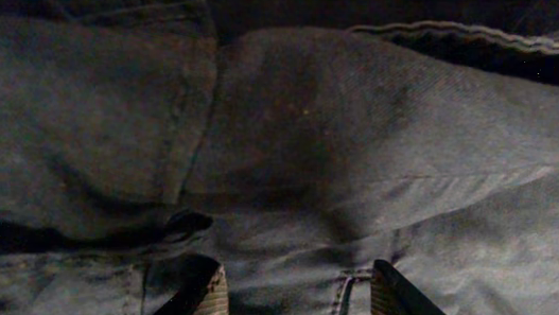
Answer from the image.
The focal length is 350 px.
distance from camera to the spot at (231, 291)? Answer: It's roughly 10.3 cm from the lens.
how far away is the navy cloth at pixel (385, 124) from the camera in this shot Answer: The depth is 8.5 cm.
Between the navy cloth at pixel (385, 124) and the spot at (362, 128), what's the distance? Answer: 0.6 cm or so.
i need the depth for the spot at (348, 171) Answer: Maybe 8.9 cm.
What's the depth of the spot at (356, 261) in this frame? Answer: About 11.1 cm.
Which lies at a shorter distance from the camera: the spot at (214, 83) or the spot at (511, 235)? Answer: the spot at (214, 83)
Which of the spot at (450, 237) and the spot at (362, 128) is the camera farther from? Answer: Probably the spot at (450, 237).
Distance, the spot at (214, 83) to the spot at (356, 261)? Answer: It's about 7.1 cm.
